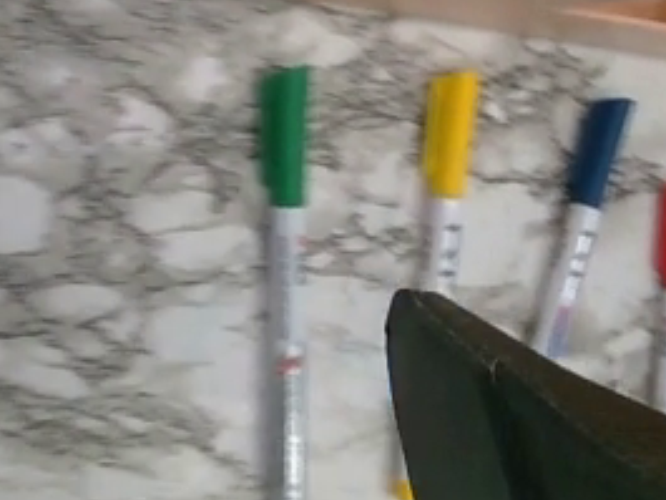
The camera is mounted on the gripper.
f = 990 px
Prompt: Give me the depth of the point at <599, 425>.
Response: 9.8 centimetres

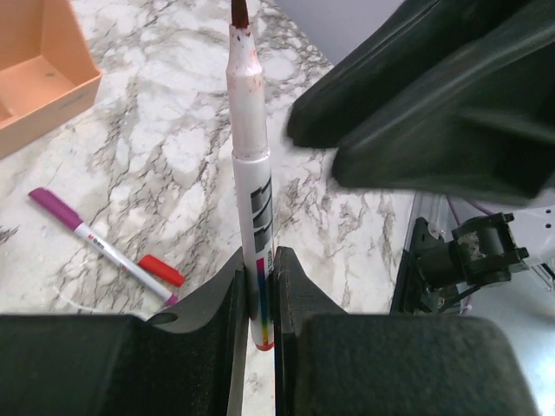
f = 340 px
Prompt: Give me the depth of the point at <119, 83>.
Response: 34.9 centimetres

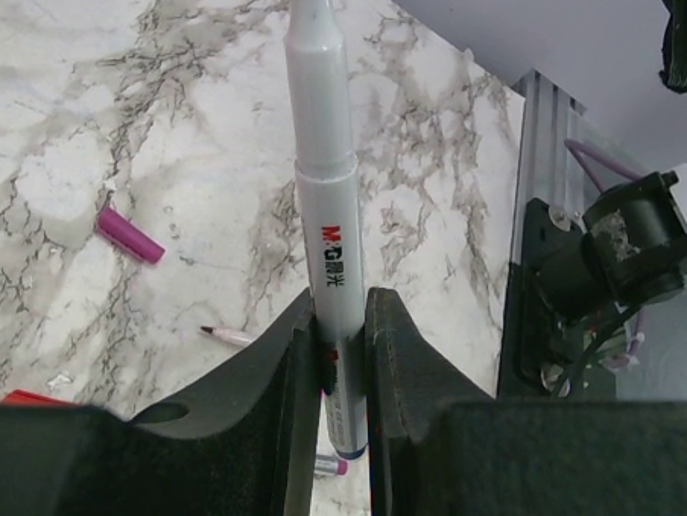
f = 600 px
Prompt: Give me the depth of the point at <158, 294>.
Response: 35.4 centimetres

